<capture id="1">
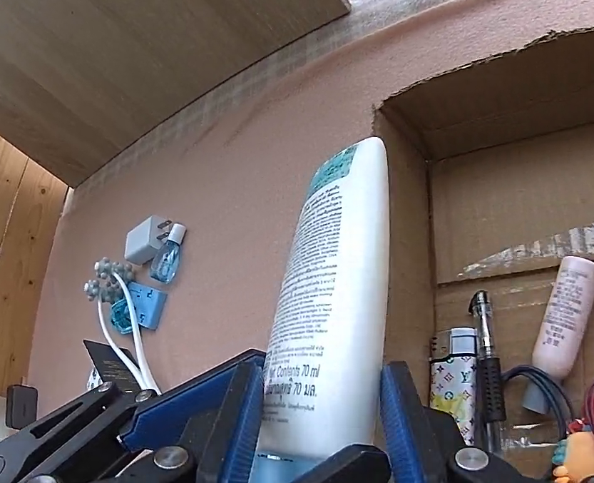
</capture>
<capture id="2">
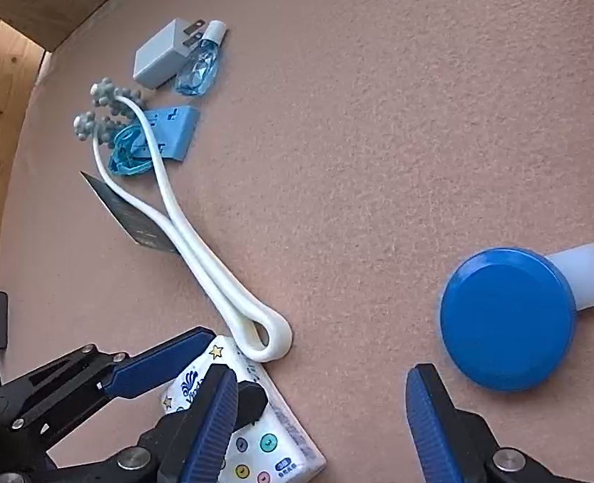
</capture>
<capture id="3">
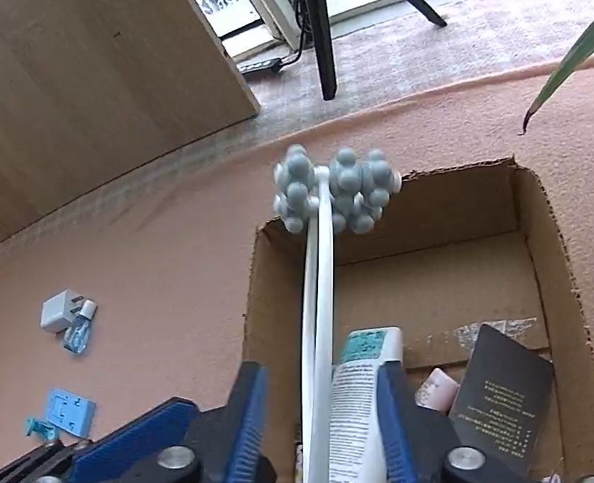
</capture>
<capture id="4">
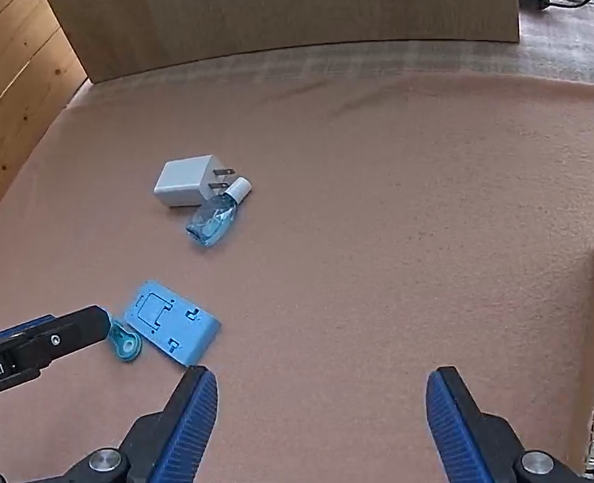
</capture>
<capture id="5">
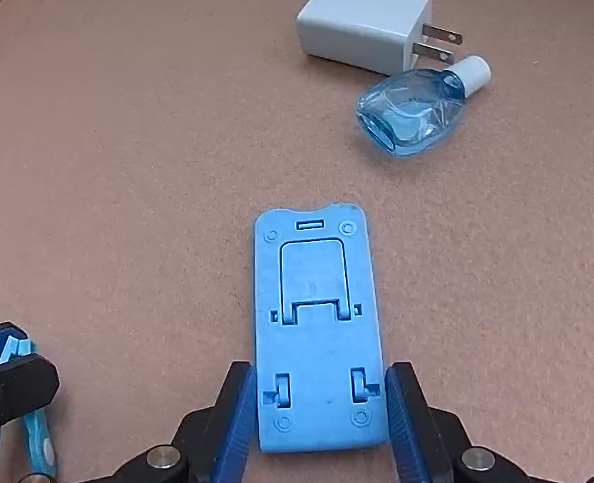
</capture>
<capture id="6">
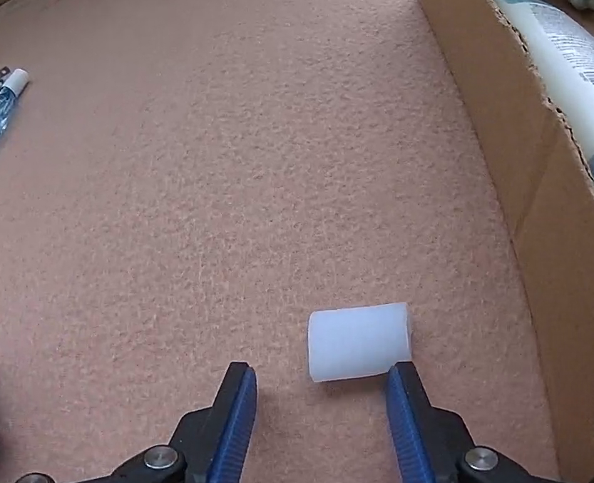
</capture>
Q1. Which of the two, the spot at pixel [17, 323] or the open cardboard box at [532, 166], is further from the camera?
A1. The spot at pixel [17, 323].

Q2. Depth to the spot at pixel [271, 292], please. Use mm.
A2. 138 millimeters.

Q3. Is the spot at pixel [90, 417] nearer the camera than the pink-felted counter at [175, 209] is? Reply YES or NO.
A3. YES.

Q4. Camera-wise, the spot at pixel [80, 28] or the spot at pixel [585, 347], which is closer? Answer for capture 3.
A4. The spot at pixel [585, 347].

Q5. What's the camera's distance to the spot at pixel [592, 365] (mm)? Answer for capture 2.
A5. 126 millimeters.

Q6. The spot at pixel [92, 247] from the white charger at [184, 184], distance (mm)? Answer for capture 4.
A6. 118 millimeters.

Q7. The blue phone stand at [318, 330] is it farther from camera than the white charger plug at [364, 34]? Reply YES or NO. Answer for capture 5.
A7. NO.

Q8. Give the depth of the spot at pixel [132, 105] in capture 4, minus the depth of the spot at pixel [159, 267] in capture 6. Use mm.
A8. 325 millimeters.

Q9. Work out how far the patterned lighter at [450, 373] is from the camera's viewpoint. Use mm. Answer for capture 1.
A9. 195 millimeters.

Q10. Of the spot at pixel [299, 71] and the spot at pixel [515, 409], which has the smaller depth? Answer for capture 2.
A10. The spot at pixel [515, 409].

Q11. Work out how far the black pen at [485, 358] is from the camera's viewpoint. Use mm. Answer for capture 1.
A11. 188 millimeters.

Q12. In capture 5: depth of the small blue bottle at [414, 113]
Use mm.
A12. 146 millimeters.

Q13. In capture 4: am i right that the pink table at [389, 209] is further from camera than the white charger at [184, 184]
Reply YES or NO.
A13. NO.

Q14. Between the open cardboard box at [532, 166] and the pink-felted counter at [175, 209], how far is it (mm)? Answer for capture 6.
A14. 120 millimeters.

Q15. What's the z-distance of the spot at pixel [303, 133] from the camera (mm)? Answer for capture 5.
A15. 165 millimeters.

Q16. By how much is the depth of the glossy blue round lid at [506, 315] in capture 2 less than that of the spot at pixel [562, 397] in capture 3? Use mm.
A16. 59 millimeters.

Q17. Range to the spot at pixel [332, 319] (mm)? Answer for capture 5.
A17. 128 millimeters.

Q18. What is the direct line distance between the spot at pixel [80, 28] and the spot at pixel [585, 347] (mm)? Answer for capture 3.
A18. 488 millimeters.

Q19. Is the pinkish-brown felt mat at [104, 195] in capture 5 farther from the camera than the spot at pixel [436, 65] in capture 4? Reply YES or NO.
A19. NO.

